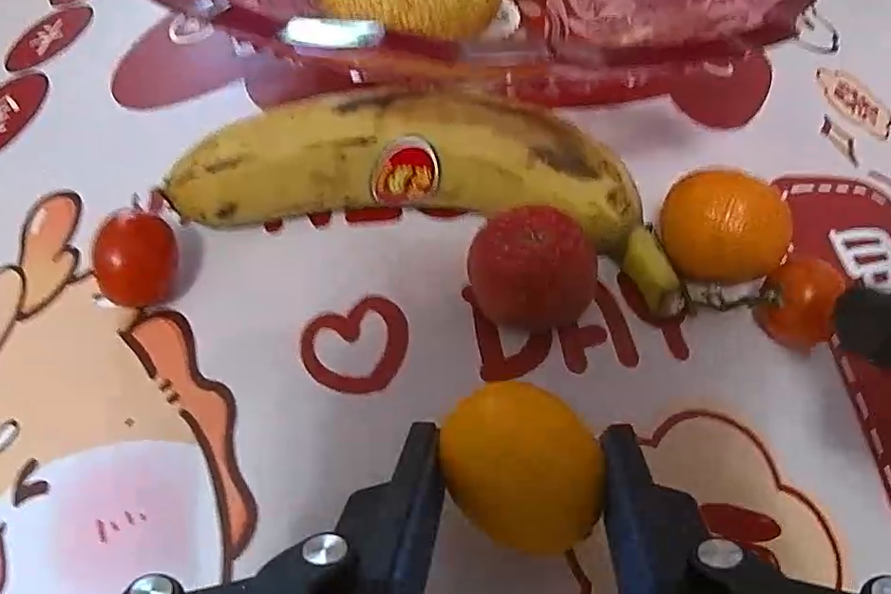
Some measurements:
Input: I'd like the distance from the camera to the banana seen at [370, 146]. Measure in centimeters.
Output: 15.5
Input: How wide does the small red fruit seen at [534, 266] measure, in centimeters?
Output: 3.3
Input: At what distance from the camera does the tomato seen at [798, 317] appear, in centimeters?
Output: 15.8
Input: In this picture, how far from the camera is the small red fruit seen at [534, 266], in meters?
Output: 0.146
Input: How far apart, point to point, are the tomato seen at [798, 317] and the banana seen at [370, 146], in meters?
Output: 0.132
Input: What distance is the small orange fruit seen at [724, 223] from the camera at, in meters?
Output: 0.156
